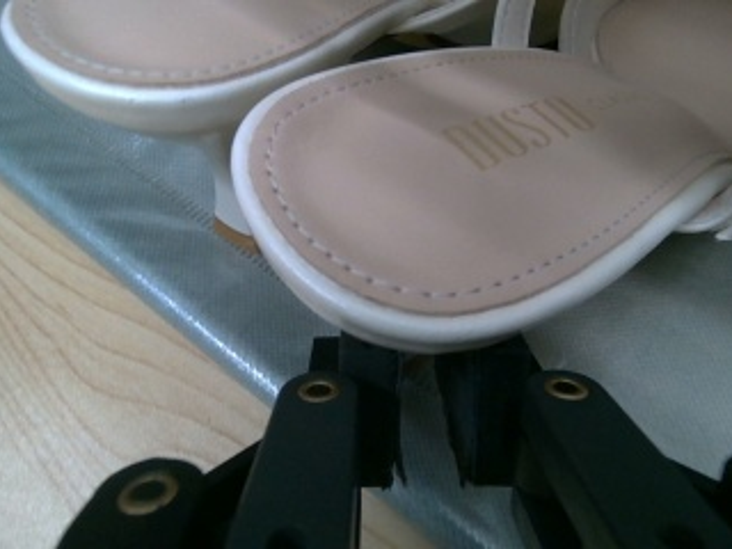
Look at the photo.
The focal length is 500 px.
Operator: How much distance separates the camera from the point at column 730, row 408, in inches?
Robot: I'd say 4.5 in.
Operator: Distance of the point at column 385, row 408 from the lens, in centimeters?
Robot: It's 7.6 cm away.
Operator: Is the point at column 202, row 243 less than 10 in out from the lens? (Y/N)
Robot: Y
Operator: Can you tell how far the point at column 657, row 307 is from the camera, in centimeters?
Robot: It's roughly 12.6 cm from the lens.
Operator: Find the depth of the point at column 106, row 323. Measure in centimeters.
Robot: 13.4 cm from the camera.
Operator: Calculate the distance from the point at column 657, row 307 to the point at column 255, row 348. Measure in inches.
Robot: approx 4.0 in
